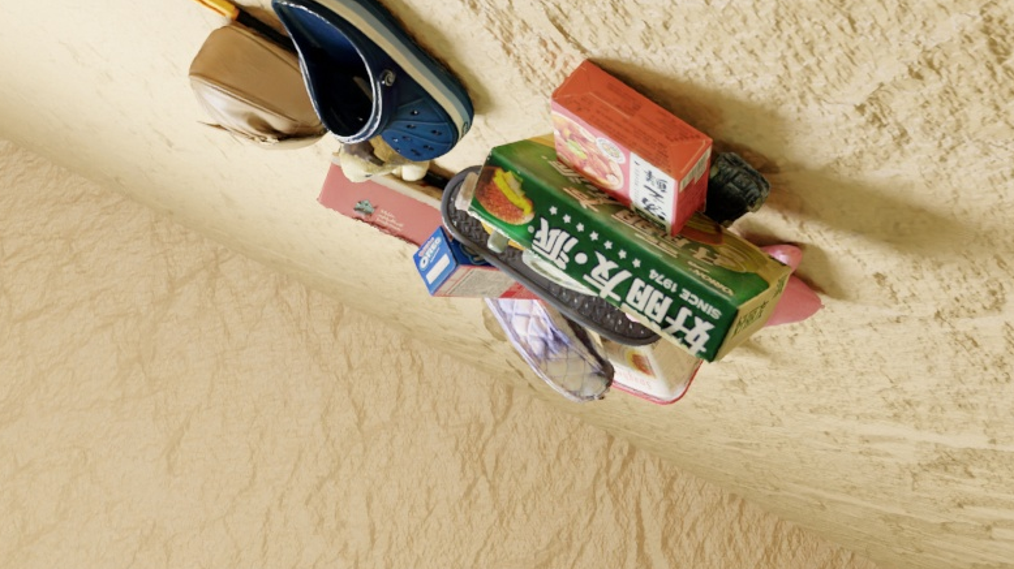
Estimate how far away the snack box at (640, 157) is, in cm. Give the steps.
Edge pixels: (551, 95), (705, 196)
Physical size across the view: about 13.7 cm
Apparent size = sqrt((705 - 551)^2 + (196 - 95)^2) = 184 px
Focal length: about 1200 px
Distance from the camera = focal length * physical size / apparent size = 1200 * 13.7 / 184 = 89.3 cm
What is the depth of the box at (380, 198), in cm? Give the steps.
Edge pixels: (324, 179), (440, 220)
Physical size across the view: about 14.1 cm
Apparent size = sqrt((440 - 324)^2 + (220 - 179)^2) = 123 px
Distance from the camera = focal length * physical size / apparent size = 1200 * 14.1 / 123 = 137.6 cm
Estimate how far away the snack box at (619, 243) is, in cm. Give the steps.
Edge pixels: (480, 166), (768, 321)
Physical size across the view: about 26.0 cm
Apparent size = sqrt((768 - 480)^2 + (321 - 166)^2) = 327 px
Distance from the camera = focal length * physical size / apparent size = 1200 * 26.0 / 327 = 95.4 cm
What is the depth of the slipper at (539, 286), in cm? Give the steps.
Edge pixels: (453, 176), (636, 347)
Physical size across the view: about 25.8 cm
Apparent size = sqrt((636 - 453)^2 + (347 - 176)^2) = 250 px
Distance from the camera = focal length * physical size / apparent size = 1200 * 25.8 / 250 = 123.8 cm
